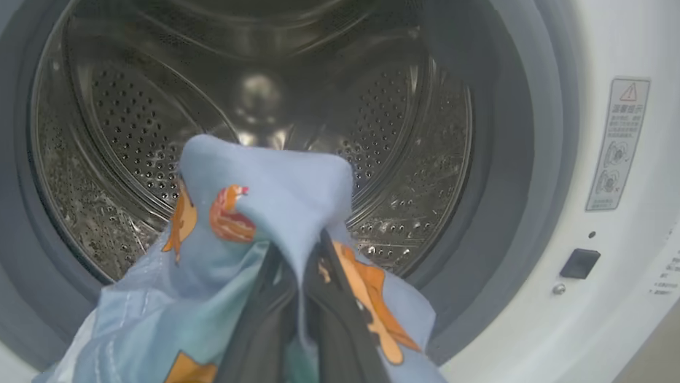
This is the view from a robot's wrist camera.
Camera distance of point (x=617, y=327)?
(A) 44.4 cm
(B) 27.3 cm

B

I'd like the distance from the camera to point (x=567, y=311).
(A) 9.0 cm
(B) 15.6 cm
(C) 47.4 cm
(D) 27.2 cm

D

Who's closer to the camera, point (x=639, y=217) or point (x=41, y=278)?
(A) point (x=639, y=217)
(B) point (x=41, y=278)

B

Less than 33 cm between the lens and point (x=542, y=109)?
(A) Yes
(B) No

A

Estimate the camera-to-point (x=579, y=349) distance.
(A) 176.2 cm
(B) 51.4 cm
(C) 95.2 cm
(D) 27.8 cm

D

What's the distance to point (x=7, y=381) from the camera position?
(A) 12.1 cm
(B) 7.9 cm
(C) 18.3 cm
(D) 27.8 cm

C

